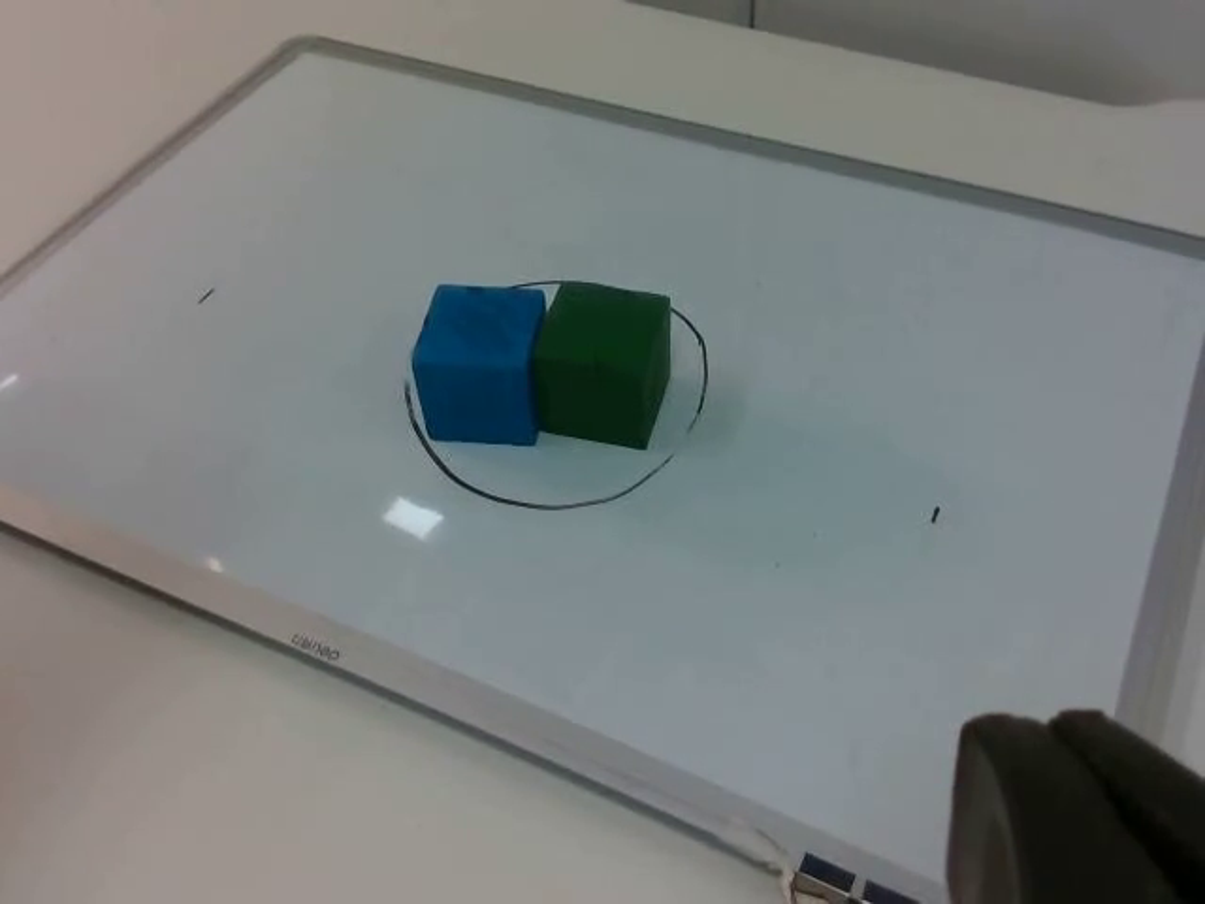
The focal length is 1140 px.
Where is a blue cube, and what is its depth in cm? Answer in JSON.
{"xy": [471, 358], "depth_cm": 47.0}
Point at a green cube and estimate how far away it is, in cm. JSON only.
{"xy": [599, 362], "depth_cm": 46.4}
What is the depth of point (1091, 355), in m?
0.524
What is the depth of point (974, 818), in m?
0.114
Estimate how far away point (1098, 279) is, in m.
0.556
